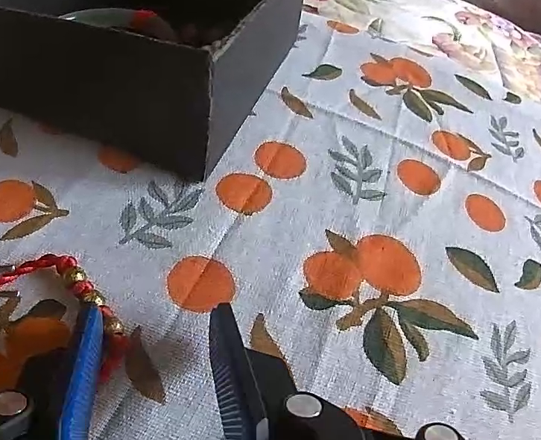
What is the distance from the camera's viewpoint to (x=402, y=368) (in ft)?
0.450

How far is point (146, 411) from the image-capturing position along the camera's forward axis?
11.5 centimetres

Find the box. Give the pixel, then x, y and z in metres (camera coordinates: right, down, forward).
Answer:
(151,19), at (-0.053, -0.097, 0.201)

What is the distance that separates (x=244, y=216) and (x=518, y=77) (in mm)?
1003

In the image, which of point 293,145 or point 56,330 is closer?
point 56,330

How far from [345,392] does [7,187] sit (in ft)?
0.456

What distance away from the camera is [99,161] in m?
0.168

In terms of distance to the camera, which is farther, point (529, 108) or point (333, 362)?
point (529, 108)

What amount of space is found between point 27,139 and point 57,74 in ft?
0.118

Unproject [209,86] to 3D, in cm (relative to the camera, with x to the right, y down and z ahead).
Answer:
(-1.8, -4.0, 13.4)

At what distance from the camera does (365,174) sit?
189 mm

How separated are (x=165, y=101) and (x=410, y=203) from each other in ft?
0.345

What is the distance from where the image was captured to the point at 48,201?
15.2 centimetres

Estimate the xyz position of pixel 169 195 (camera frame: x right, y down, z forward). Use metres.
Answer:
(-0.037, -0.009, 0.164)

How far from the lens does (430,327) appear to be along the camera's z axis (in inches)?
5.83

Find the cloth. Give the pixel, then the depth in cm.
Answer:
(419, 239), 17.2 cm

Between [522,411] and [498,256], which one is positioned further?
[498,256]

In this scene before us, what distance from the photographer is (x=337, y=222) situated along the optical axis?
6.69 inches

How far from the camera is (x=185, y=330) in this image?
13.2 centimetres
